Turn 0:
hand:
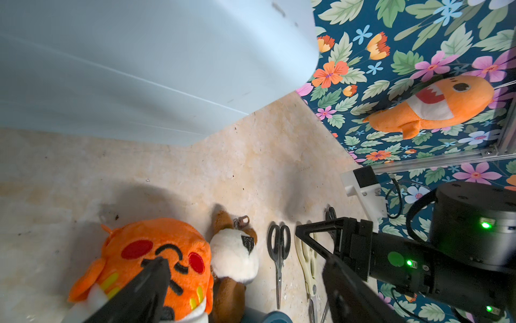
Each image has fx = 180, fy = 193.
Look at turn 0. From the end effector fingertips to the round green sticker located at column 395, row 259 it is 0.185 m.
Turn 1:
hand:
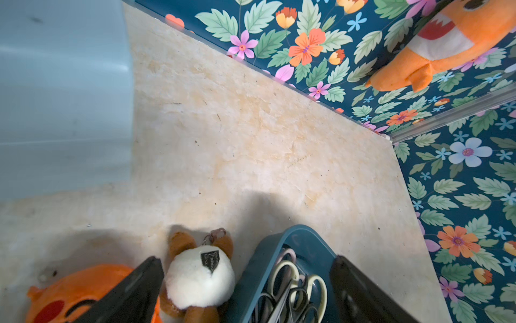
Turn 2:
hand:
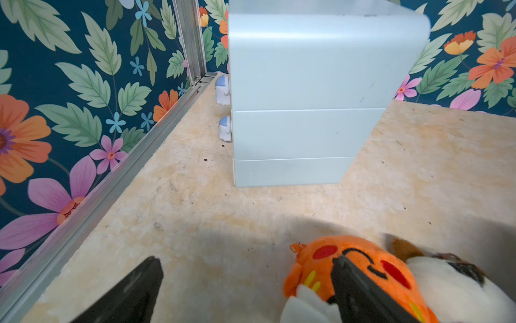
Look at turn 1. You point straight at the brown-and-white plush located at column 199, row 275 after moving 0.049 m left and 0.084 m down.
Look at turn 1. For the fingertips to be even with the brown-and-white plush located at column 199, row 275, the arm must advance 0.048 m.
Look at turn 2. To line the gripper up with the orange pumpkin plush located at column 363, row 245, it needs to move 0.090 m right.
